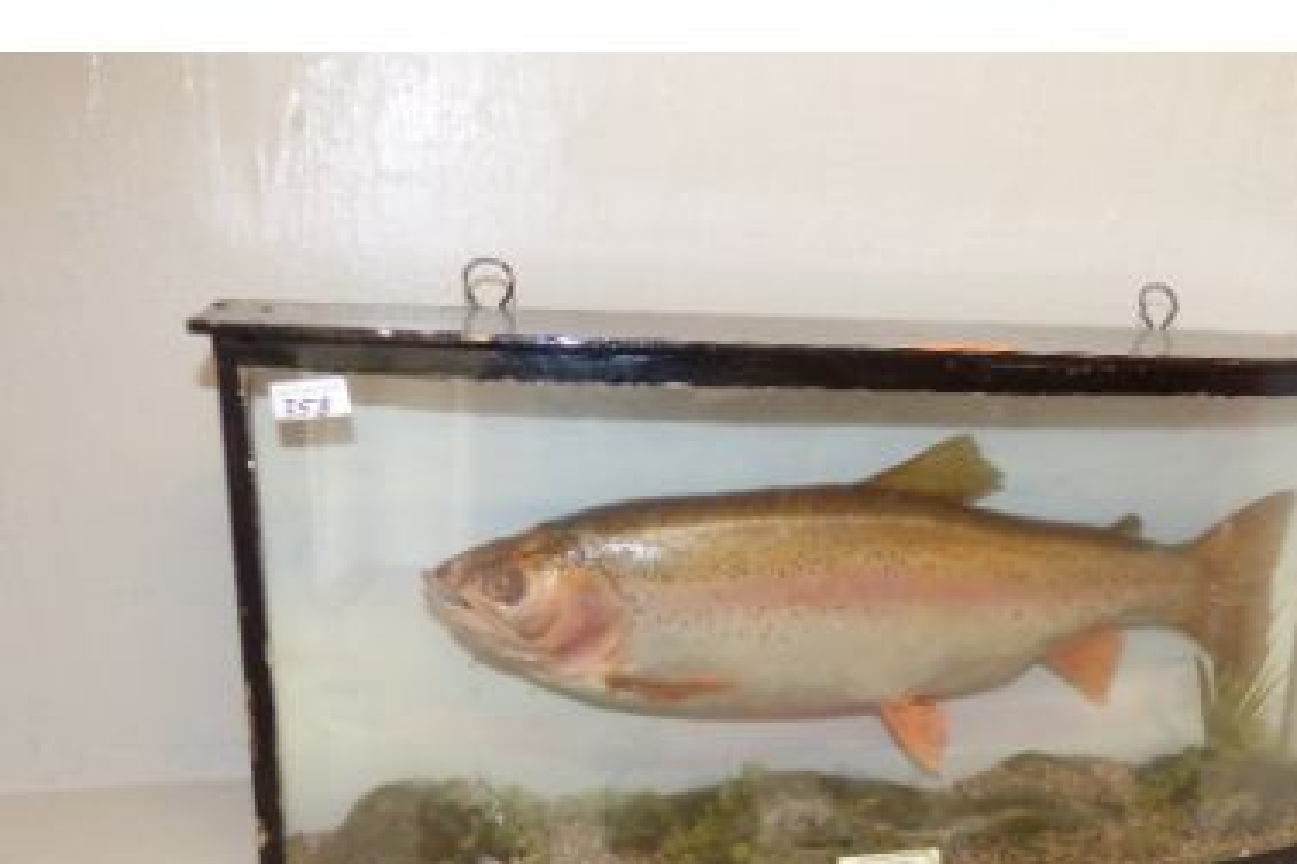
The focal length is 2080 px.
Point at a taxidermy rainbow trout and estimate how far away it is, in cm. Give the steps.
Pixel: (848, 597)
Edge pixels: (435, 610), (1267, 583)
Size in the image = √((1267 - 435)² + (610 - 583)²) = 832 px
Real size ≈ 41.3 cm
Distance = focal length · real size / size in the image = 2080 · 41.3 / 832 = 103.2 cm
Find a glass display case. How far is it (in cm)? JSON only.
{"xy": [803, 614], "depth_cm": 102.4}
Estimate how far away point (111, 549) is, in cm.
115.5
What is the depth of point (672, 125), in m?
1.126
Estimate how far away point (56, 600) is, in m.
1.157
